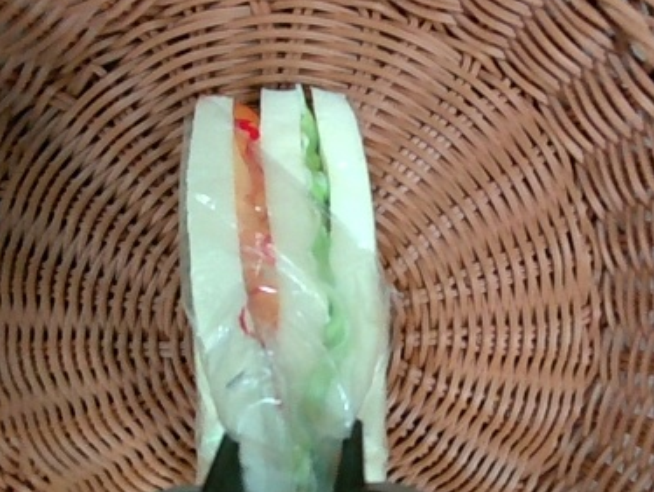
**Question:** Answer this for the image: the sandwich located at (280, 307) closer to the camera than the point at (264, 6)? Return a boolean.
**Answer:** True

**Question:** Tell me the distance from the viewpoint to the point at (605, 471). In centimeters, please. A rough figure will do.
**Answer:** 23

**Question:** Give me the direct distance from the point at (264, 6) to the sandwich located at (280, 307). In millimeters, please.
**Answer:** 108

